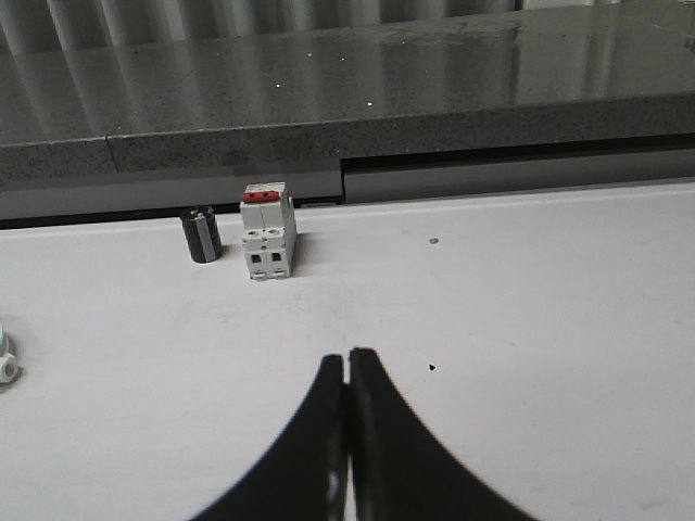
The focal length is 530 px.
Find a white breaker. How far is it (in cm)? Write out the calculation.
Position in the image: (268, 231)
Opposite edges: (265, 184), (272, 278)
Span in the image = √((272 - 265)² + (278 - 184)²) = 94 px
Real span ≈ 8.1 cm
Distance from the camera = focal length · real span / span in the image = 530 · 8.1 / 94 = 45.7 cm
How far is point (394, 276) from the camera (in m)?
0.450
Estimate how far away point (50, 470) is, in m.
0.310
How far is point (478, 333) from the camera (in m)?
0.376
